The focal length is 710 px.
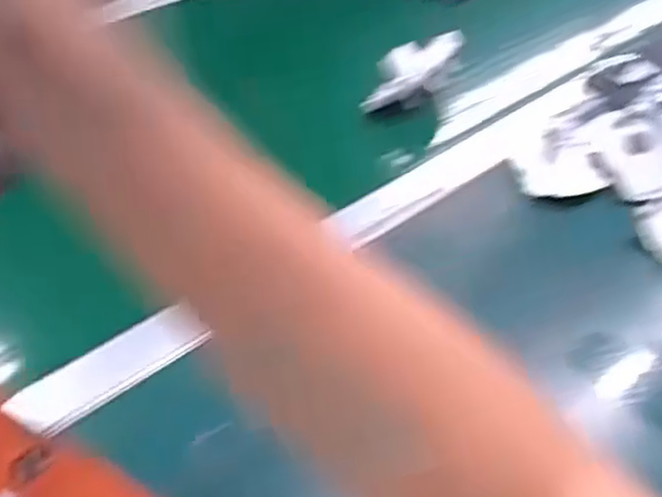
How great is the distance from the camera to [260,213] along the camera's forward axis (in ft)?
0.74

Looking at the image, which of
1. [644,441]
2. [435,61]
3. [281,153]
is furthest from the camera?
[281,153]

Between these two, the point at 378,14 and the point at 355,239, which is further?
the point at 378,14

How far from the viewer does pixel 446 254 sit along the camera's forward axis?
1.929 feet

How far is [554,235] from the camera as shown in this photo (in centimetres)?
58.9

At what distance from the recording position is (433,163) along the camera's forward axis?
655 mm

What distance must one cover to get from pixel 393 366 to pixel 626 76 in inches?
23.86

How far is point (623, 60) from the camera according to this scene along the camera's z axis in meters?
0.72

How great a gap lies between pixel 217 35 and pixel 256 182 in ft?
2.04

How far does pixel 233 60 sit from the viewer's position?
806 millimetres

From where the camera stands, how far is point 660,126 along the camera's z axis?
601 mm

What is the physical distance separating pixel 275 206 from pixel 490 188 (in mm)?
416

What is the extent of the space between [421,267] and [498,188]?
10.1 cm

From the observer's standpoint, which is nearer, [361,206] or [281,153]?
[361,206]

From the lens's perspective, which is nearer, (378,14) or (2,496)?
(2,496)

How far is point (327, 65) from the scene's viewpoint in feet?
2.70

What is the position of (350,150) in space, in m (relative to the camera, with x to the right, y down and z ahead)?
(0.023, -0.114, 0.822)

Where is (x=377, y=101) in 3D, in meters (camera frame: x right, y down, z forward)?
(0.044, -0.140, 0.672)

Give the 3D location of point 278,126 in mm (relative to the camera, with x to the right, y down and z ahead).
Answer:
(-60, -139, 813)

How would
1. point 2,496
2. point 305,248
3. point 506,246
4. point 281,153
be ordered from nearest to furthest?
1. point 305,248
2. point 2,496
3. point 506,246
4. point 281,153

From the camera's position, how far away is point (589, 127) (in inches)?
25.41

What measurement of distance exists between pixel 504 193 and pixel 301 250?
410 millimetres
